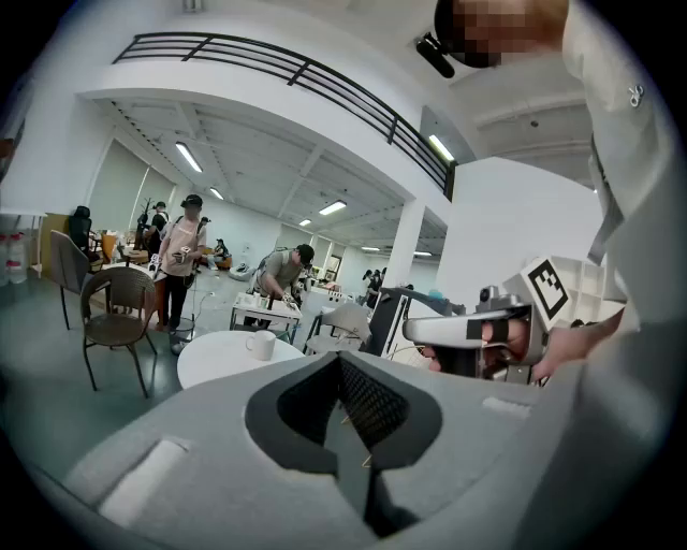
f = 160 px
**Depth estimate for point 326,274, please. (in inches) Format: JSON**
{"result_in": 216.0}

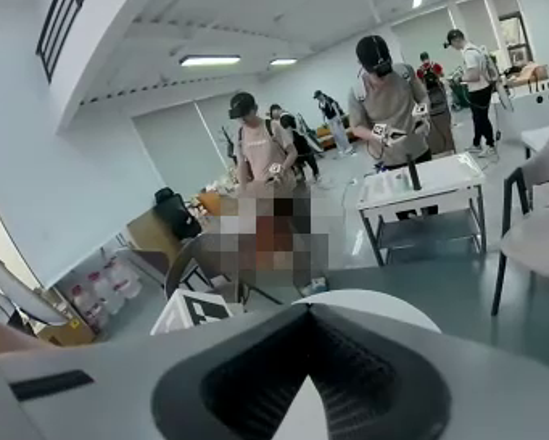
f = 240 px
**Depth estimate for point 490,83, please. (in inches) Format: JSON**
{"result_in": 69.5}

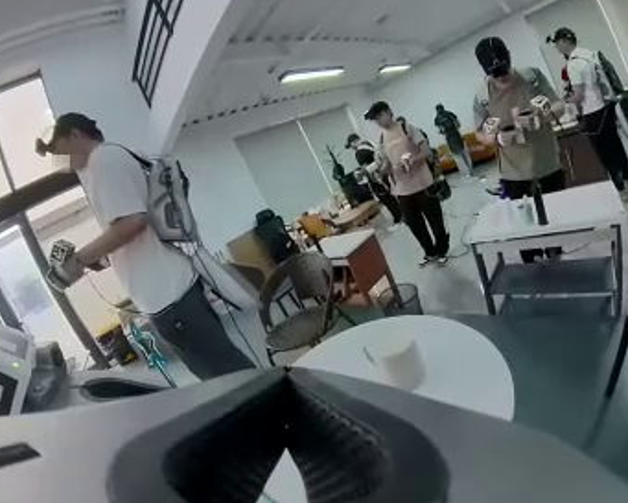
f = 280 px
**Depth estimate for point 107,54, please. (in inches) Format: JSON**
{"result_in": 115.6}

